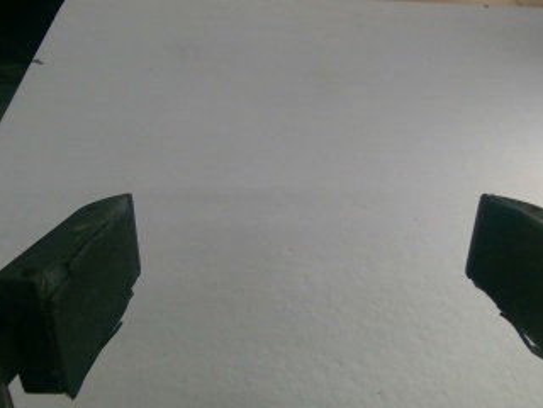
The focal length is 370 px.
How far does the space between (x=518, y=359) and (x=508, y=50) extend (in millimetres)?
315

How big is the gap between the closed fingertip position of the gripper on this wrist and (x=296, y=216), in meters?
0.072

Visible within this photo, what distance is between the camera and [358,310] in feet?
0.512

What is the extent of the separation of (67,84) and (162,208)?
0.404ft

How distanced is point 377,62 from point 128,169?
0.720 feet

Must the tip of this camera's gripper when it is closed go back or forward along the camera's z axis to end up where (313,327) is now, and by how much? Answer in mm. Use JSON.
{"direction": "forward", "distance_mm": 36}

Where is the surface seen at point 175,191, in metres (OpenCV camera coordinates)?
(-0.049, -0.006, 0.186)

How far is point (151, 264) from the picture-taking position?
0.157 meters

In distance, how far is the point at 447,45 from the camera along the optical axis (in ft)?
1.113

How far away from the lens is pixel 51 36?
266 millimetres

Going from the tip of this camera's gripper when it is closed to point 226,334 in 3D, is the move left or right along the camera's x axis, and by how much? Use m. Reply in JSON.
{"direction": "left", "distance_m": 0.026}

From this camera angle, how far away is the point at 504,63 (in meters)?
0.331

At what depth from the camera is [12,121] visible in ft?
0.666

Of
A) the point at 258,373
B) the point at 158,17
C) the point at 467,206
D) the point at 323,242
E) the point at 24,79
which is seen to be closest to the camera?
the point at 258,373

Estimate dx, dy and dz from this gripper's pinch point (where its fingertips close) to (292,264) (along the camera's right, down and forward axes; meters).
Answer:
(0.001, 0.021, 0.054)

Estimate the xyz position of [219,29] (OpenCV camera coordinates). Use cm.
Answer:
(-4.3, -14.6, 30.5)

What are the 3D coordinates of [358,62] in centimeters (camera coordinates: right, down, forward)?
(7.1, -11.5, 29.8)

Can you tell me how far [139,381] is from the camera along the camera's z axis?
0.127 m

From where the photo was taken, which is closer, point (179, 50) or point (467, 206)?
point (467, 206)

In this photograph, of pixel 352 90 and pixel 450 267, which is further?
pixel 352 90

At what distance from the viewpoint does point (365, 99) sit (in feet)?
0.865

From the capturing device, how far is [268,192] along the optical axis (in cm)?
19.3

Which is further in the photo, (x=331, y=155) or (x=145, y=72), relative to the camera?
(x=145, y=72)

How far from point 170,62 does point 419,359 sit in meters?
0.241

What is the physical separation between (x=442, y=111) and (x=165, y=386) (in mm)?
249

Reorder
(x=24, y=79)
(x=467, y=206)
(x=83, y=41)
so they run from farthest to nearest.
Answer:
(x=83, y=41) → (x=24, y=79) → (x=467, y=206)
